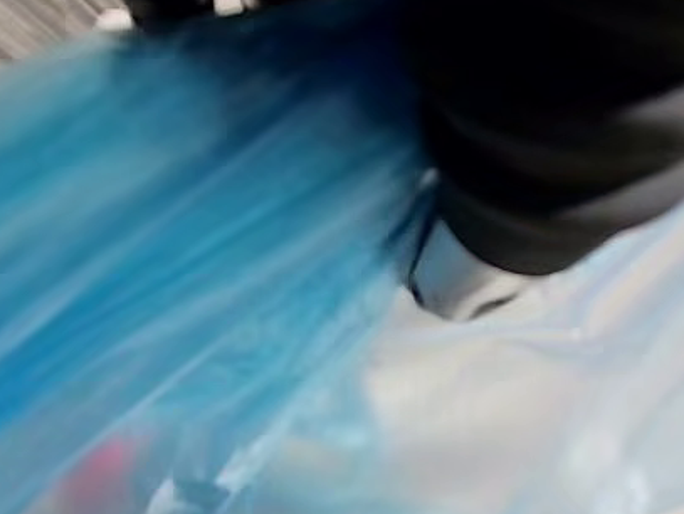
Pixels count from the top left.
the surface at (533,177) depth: 0.060 metres
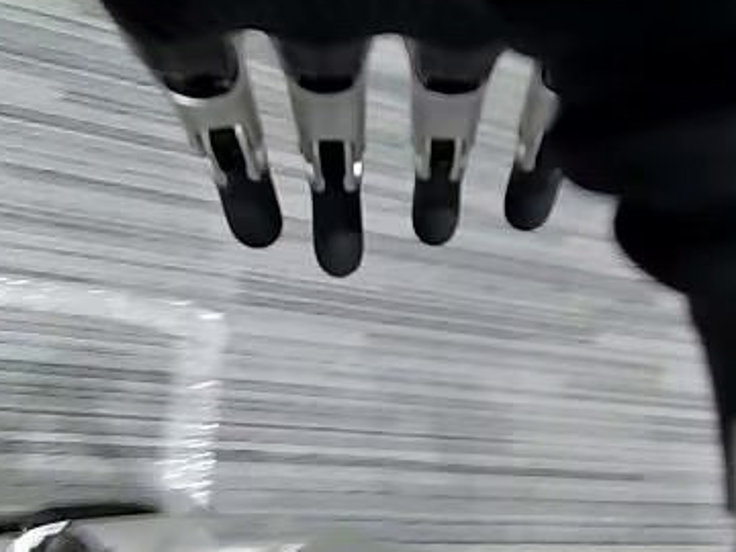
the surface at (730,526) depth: 0.746 metres
